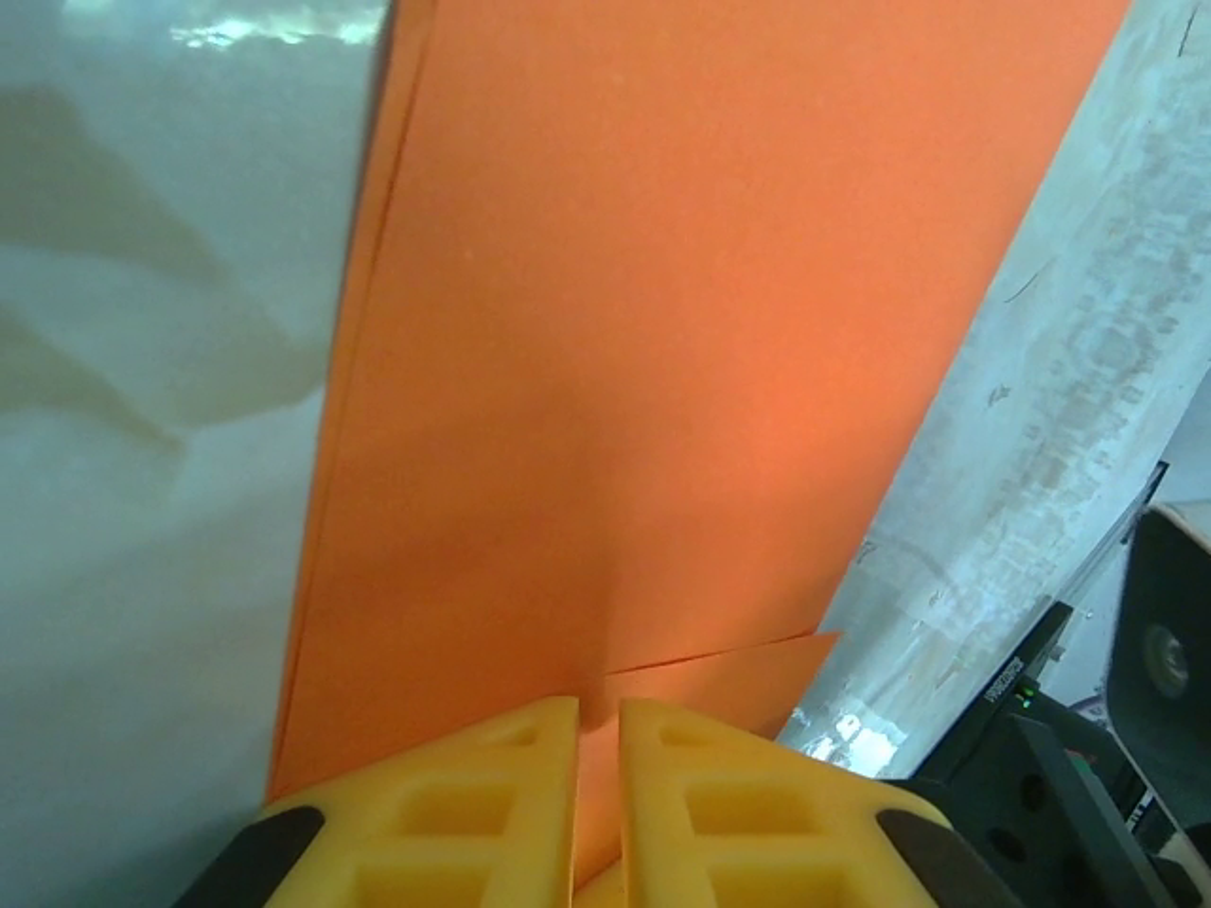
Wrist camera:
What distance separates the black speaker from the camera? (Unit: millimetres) 101 millimeters
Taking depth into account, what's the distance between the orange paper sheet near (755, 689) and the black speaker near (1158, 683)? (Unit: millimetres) 60 millimeters
